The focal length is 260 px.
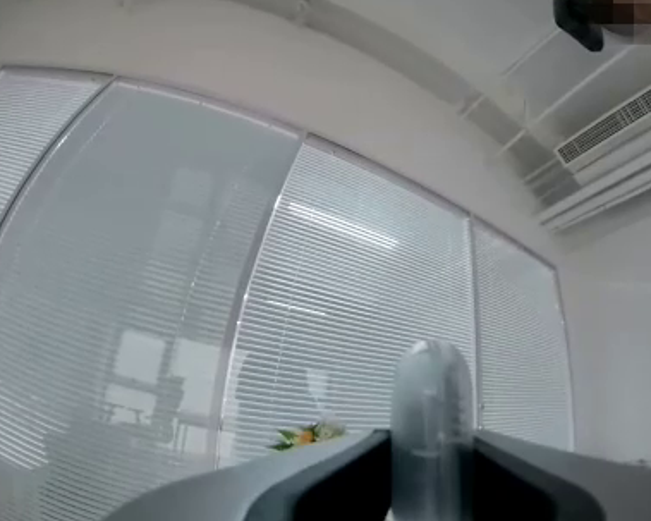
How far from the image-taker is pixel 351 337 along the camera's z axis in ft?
2.996

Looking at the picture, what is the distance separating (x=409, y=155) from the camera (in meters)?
1.415

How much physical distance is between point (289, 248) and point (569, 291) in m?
2.107

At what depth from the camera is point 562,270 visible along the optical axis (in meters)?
1.533

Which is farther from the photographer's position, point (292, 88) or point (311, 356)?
point (292, 88)

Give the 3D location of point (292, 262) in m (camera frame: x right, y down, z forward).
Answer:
(-0.118, 0.005, 0.979)

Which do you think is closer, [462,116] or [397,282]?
[397,282]

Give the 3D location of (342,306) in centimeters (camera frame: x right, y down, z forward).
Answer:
(5.9, 16.9, 95.6)

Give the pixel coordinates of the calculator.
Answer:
(431, 471)

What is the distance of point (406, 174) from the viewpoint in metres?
1.318

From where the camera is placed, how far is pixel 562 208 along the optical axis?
1.520m

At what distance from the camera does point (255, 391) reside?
76.5 centimetres

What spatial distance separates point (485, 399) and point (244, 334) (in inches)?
41.74

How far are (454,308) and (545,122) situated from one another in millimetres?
1831

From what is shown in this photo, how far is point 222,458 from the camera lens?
655 mm

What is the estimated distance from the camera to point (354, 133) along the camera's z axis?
1.341m

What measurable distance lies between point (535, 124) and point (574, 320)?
157.6 centimetres

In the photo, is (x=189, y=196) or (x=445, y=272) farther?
(x=445, y=272)
